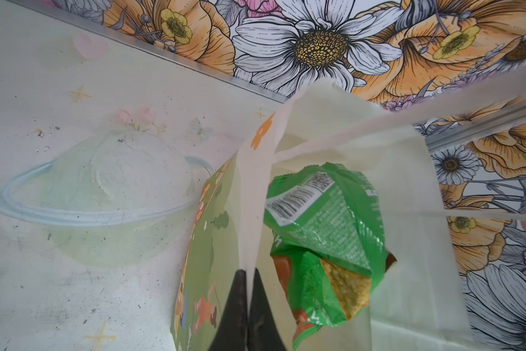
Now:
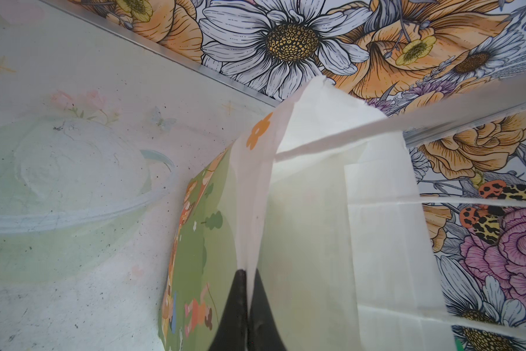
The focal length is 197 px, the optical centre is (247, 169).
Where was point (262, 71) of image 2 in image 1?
[290, 78]
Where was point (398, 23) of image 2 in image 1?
[434, 17]
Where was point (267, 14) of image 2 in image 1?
[295, 25]
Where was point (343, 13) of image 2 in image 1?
[372, 15]
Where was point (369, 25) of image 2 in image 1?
[400, 23]
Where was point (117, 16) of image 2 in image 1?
[162, 42]
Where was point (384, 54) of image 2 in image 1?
[419, 49]
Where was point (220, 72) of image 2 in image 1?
[251, 82]
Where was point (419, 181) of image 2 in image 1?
[468, 181]
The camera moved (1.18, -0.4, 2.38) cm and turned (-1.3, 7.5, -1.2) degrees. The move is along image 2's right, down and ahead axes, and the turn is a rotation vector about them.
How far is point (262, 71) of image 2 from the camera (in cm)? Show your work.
Match in image 1: (290, 78)
Lens distortion: small, but non-square pixels can throw off triangulation
Depth ~ 45.7 cm
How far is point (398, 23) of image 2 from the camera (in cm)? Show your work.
Match in image 1: (434, 17)
Lens distortion: small, but non-square pixels can throw off triangulation
Depth ~ 35.4 cm
